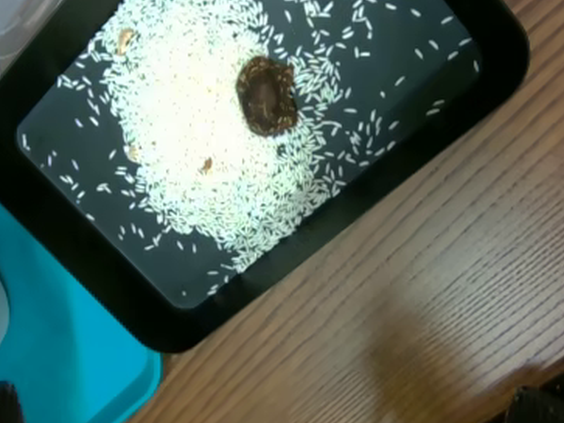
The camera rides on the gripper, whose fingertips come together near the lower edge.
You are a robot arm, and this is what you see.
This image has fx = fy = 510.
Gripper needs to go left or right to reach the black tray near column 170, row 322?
I'm going with left.

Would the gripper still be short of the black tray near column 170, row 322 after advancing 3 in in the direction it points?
yep

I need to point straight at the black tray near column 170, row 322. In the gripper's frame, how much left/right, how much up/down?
Move the gripper 2.5 in to the left and 5.1 in down.

